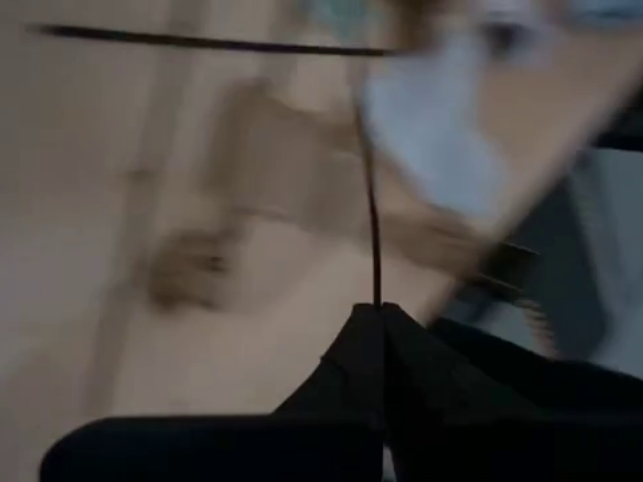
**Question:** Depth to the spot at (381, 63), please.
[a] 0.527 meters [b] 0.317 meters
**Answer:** b

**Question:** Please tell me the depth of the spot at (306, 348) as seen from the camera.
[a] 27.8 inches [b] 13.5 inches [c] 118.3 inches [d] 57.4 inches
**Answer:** b

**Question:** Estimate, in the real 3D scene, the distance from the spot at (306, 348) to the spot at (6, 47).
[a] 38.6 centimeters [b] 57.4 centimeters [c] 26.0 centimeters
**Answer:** c

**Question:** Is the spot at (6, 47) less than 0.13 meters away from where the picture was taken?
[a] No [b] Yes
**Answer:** a

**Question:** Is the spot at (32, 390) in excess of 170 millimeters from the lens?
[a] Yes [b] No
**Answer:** a

